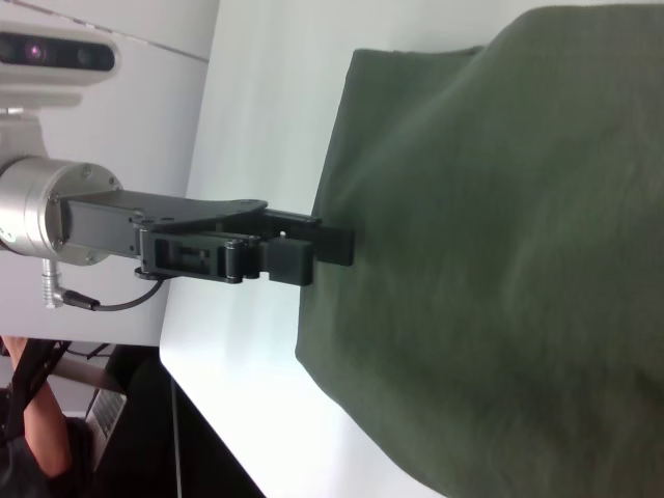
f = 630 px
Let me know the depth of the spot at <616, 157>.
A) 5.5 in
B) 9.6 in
B) 9.6 in

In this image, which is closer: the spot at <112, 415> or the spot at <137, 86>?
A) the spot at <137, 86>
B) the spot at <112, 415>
A) the spot at <137, 86>

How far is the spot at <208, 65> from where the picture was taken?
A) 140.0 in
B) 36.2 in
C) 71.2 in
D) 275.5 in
B) 36.2 in

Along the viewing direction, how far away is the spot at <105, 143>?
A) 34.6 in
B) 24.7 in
A) 34.6 in

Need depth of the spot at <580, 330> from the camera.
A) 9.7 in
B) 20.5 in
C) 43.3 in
A) 9.7 in

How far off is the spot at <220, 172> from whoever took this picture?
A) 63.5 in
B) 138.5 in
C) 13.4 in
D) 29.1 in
D) 29.1 in

